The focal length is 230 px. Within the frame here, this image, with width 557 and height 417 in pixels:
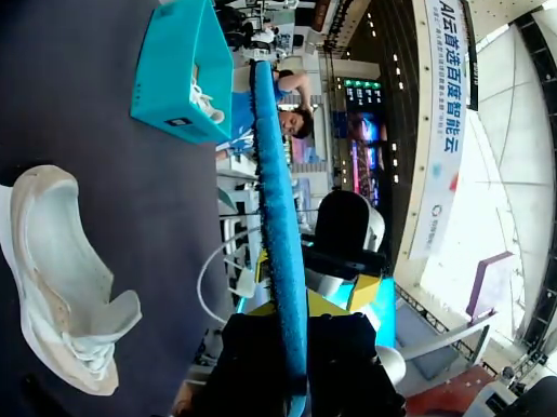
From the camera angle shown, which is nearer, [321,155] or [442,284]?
[442,284]

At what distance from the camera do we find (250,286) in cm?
182.4

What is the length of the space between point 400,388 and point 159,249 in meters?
2.894

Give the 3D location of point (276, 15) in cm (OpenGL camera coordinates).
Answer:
(-21.7, 490.0, -430.0)

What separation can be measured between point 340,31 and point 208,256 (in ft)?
28.100

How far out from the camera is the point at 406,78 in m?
4.970

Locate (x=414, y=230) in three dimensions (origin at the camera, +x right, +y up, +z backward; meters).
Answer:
(3.855, -0.655, -5.673)

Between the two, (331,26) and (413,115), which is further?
(331,26)

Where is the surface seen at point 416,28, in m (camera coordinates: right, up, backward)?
(3.422, 4.707, -3.699)

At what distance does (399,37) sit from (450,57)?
1630mm

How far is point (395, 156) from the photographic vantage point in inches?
250.11

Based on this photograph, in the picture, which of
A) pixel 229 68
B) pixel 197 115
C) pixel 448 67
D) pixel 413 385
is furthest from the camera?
pixel 448 67

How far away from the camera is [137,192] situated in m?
0.411

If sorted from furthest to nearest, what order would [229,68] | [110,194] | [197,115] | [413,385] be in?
[413,385]
[229,68]
[197,115]
[110,194]

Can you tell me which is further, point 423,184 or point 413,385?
point 423,184

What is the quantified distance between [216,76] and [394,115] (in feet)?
23.087

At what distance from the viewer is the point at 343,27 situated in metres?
5.895

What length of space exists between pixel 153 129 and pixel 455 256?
695.8 cm

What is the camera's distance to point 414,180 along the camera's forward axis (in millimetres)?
5322

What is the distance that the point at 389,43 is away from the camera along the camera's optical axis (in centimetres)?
513.4

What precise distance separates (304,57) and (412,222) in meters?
6.495

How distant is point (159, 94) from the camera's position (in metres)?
0.353

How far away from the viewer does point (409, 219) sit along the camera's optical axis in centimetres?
562.5
